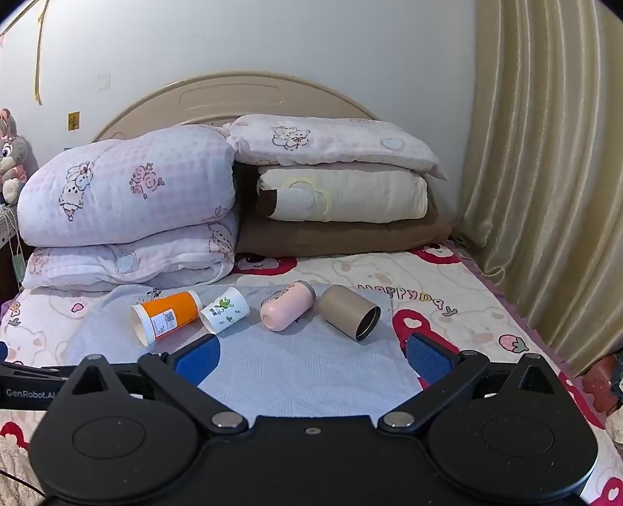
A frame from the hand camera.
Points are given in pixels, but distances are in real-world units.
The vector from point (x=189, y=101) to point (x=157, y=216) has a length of 61.4 cm.
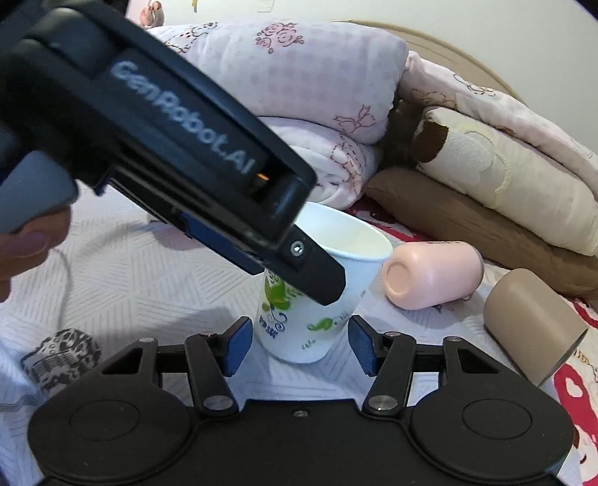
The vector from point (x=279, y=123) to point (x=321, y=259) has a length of 38.3 cm.
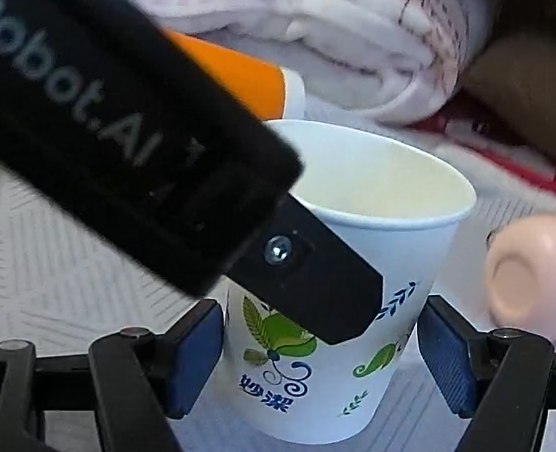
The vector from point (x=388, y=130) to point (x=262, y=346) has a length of 33.0 cm.
